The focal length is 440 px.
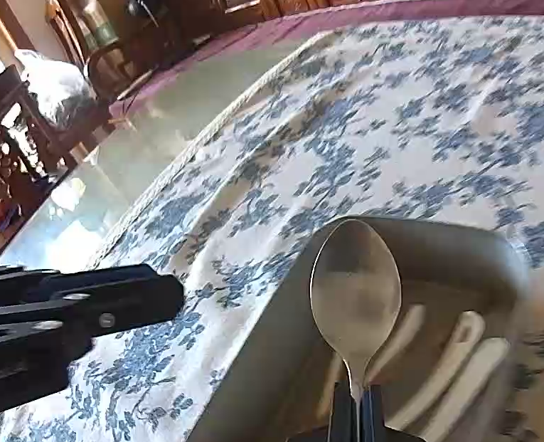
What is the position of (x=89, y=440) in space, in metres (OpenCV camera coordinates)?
(-0.149, 0.160, 0.288)

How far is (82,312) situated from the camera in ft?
0.435

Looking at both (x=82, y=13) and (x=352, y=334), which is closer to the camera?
(x=352, y=334)

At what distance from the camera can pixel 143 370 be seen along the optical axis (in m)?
0.316

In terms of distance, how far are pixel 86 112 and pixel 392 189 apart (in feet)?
5.736

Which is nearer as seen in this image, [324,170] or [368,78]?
[324,170]

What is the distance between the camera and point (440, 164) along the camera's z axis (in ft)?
1.099

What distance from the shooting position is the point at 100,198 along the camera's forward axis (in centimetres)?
62.5

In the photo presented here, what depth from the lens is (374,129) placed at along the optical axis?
41.6 centimetres

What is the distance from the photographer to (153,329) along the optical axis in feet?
1.132

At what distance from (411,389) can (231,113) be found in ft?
1.590

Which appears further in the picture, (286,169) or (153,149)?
(153,149)

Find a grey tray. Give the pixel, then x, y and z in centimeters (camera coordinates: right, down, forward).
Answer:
(451, 238), at (9.2, 0.8, 21.4)

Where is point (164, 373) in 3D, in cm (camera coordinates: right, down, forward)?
(-8.2, 10.8, 30.3)

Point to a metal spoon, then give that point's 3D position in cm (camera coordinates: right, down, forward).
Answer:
(356, 288), at (2.7, 2.2, 13.9)

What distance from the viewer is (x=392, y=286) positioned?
0.450ft

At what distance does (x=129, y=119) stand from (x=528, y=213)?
2.681 ft

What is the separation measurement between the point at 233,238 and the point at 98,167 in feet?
1.552

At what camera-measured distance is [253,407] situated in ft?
0.703
